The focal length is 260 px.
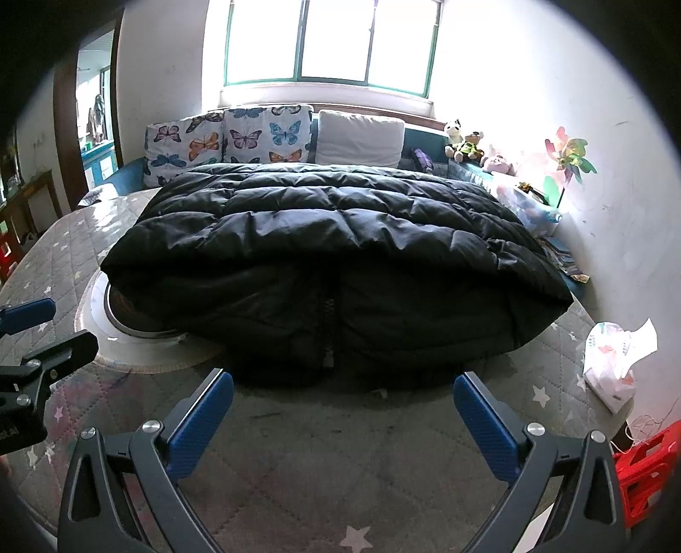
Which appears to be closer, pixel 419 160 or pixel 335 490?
pixel 335 490

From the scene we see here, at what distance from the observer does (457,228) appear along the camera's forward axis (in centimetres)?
17.2

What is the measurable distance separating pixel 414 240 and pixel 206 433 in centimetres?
14.3

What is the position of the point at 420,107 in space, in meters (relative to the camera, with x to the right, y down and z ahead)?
(0.637, -1.494, 1.635)

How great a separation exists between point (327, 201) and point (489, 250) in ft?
0.391

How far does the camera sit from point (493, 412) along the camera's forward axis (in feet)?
0.227

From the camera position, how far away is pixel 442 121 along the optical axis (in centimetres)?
154.8

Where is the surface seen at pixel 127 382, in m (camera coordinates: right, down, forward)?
(-0.156, 0.065, 0.135)

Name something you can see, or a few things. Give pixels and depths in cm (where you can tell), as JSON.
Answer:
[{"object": "white pillow", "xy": [360, 138], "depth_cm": 125.6}, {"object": "whole white plastic bag", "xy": [613, 362]}, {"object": "paper pinwheel", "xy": [568, 159]}, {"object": "red stool", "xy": [647, 463]}, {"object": "big black puffy coat", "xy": [332, 255], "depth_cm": 14.9}, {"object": "bright window", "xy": [327, 38]}]

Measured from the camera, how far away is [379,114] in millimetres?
1424

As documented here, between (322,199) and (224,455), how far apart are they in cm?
18.6

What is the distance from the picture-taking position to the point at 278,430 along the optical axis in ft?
0.492

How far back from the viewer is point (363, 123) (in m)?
1.223

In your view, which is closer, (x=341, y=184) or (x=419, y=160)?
(x=341, y=184)

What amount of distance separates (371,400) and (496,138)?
1674 mm

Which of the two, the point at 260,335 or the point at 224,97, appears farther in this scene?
the point at 224,97

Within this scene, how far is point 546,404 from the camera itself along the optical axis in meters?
0.167

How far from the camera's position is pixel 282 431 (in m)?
0.150
